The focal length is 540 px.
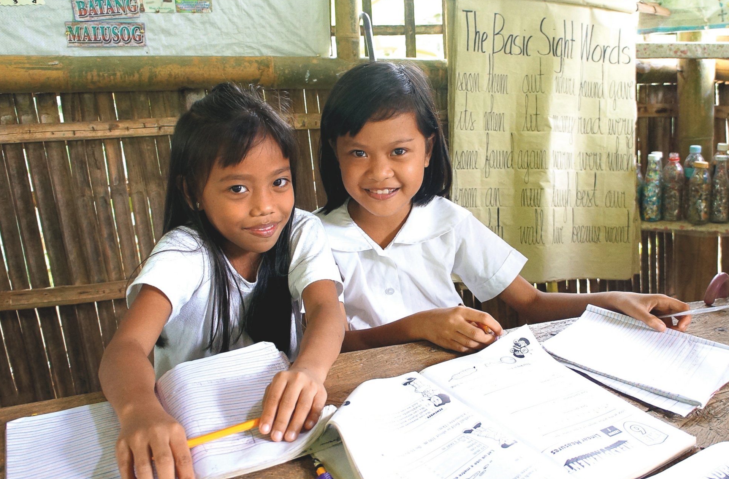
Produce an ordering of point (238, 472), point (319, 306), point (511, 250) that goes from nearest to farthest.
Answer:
point (238, 472)
point (319, 306)
point (511, 250)

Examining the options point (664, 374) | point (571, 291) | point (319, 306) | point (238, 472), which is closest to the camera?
point (238, 472)

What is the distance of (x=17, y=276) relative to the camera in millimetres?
2350

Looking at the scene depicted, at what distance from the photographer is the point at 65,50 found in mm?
2109

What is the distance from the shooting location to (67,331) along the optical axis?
8.16 feet

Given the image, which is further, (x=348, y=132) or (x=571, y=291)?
(x=571, y=291)

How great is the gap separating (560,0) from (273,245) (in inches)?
65.0

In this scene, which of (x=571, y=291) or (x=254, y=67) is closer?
(x=254, y=67)

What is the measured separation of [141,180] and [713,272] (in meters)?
2.72

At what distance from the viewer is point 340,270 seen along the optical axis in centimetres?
156

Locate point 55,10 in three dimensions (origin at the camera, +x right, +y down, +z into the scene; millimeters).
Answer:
(-1210, -895, 2092)

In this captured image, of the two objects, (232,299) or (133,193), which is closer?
(232,299)

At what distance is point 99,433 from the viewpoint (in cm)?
81

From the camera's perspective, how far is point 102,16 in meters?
2.13

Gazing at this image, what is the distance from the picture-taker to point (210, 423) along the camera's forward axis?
0.77 meters

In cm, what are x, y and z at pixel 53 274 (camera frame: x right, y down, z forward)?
(-139, 16, 239)

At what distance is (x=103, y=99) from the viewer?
2276 millimetres

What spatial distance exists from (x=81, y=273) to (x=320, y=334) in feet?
5.82

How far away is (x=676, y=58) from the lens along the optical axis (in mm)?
2333

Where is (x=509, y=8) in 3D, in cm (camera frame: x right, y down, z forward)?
(58, -92, 216)

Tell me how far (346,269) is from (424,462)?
0.90 meters

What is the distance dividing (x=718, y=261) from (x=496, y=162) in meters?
1.31

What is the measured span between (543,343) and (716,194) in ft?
5.70
